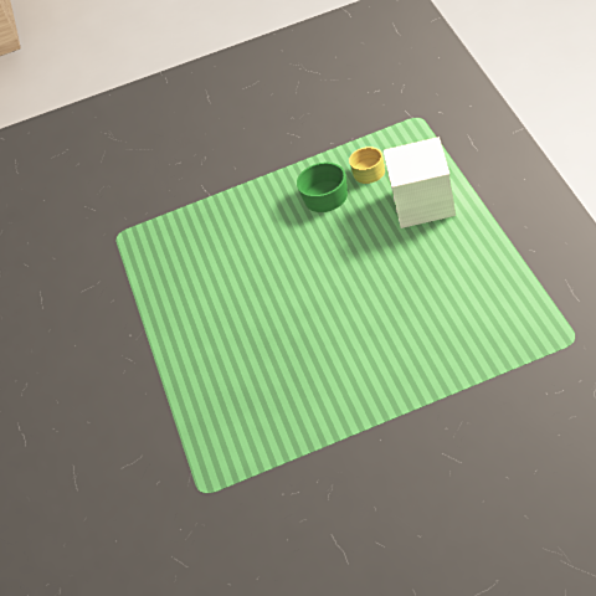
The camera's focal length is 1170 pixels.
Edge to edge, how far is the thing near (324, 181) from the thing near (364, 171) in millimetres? Approx. 10 millimeters
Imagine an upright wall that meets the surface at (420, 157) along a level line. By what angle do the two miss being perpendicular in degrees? Approx. 0 deg
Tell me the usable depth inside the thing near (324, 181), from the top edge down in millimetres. Approx. 21 millimeters
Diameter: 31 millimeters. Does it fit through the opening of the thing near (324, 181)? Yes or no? Yes
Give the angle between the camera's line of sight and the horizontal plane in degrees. Approx. 45 deg
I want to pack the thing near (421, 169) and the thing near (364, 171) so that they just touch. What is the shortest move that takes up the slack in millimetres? Approx. 22 millimeters
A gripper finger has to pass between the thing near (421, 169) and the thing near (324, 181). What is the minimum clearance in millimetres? Approx. 40 millimeters
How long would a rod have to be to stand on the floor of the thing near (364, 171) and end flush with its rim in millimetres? Approx. 14 millimeters
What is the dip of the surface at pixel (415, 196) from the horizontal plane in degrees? Approx. 90 deg
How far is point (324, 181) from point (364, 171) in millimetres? Approx. 44 millimeters
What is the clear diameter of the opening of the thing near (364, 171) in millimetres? Approx. 30 millimeters
